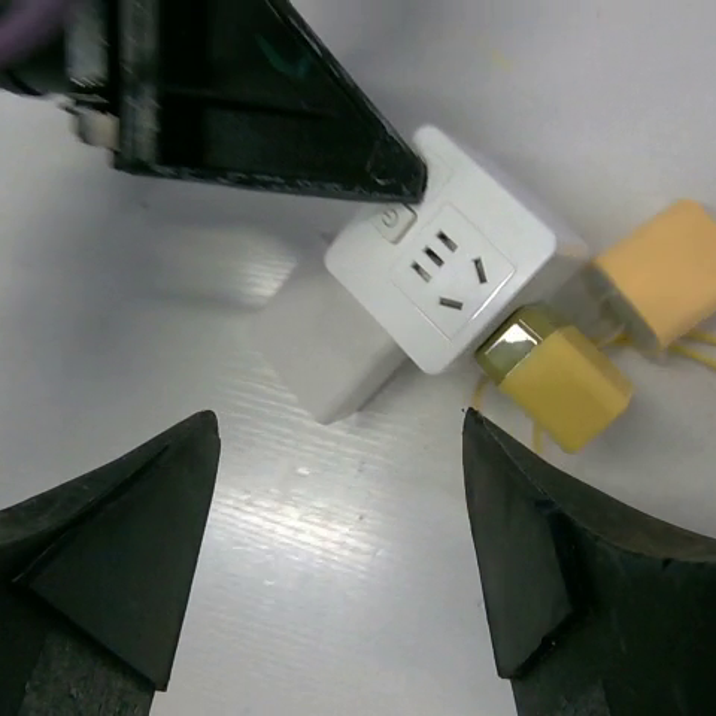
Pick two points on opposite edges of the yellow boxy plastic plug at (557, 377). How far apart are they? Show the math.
Actual size ~ 4.2 cm
Edges: (503, 324), (606, 426)
Size in the image = sqrt((606 - 503)**2 + (426 - 324)**2) = 145 px
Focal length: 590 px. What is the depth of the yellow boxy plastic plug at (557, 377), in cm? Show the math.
Distance from the camera = focal length * actual size / size in the image = 590 * 4.2 / 145 = 17.1 cm
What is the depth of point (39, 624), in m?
0.071
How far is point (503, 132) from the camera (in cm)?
26.0
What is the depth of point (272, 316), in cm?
24.8
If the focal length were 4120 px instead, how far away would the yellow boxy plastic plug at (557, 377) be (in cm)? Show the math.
Distance from the camera = focal length * actual size / size in the image = 4120 * 4.2 / 145 = 119.3 cm
